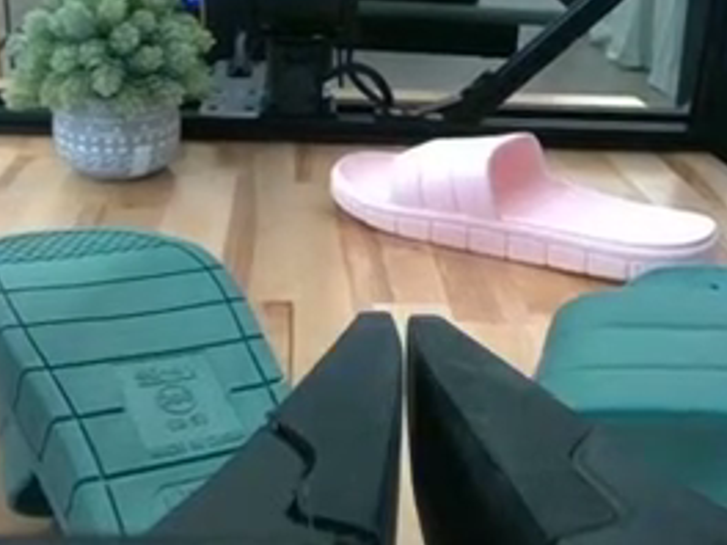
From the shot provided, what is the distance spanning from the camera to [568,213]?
59.0cm

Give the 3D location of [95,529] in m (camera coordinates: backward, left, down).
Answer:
(-0.264, 0.079, 0.075)

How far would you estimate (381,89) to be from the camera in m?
0.754

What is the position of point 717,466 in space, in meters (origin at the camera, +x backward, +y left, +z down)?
(-0.304, -0.116, 0.063)

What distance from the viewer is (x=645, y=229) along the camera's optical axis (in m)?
0.565

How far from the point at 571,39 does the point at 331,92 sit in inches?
7.98

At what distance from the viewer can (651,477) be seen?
0.069m

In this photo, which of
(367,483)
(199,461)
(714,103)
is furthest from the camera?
(714,103)

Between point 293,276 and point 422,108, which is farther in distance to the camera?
point 422,108

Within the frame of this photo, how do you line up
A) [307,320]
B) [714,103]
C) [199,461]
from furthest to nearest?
[714,103], [307,320], [199,461]

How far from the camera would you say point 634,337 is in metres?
0.348

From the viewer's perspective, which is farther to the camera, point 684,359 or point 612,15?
point 612,15

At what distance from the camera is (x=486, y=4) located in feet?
3.375

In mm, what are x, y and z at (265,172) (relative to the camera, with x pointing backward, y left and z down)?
(-673, 75, -77)

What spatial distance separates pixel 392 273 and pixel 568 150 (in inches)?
11.29

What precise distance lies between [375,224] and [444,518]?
505 millimetres

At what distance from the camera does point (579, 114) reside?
0.775 meters

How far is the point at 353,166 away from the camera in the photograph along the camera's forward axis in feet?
2.109

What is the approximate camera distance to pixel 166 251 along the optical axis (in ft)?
1.267

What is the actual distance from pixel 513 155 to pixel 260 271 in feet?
0.602

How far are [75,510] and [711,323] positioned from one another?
235 millimetres

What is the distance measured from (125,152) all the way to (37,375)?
34.7 cm

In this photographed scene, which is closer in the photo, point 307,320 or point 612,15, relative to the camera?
point 307,320
